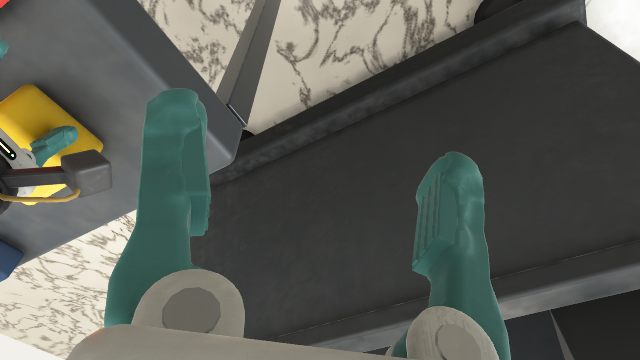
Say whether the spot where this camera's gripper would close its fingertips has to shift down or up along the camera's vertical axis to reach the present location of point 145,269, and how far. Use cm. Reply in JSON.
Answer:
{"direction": "down", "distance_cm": 2.7}

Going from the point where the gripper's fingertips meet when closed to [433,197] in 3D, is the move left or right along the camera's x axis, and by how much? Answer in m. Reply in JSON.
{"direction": "right", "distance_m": 0.033}

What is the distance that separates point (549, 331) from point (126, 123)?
148.5cm

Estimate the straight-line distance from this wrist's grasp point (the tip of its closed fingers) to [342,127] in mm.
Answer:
1024

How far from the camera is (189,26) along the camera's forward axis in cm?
112.8

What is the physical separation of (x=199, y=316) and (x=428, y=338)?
4.3cm

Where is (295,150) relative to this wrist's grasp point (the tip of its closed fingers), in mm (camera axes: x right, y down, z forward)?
(-80, -85, 1069)

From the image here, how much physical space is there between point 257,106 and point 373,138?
497 mm

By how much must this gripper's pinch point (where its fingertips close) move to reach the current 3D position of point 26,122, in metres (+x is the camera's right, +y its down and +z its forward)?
(-0.268, -0.042, 0.214)

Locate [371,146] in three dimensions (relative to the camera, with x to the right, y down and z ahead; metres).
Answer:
(0.140, -0.091, 0.999)

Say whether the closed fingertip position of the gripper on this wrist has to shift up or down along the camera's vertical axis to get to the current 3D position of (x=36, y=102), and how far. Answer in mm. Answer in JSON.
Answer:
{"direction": "up", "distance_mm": 63}

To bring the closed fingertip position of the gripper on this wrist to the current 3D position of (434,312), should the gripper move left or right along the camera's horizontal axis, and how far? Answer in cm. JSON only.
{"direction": "right", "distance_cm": 2.3}

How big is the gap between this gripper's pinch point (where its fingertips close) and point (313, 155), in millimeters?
997

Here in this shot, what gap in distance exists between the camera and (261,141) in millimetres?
1223

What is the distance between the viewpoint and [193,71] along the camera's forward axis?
1.380 feet

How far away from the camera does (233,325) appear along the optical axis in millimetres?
63

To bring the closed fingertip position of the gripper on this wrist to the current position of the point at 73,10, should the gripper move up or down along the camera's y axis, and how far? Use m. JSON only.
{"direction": "up", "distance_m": 0.134}

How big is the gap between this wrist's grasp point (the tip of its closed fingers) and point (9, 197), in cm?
22.9

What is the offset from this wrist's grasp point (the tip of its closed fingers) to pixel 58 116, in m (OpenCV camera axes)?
(-0.261, -0.053, 0.245)

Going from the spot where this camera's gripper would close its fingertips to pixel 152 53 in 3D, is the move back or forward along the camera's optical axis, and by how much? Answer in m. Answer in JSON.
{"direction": "forward", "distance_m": 0.243}
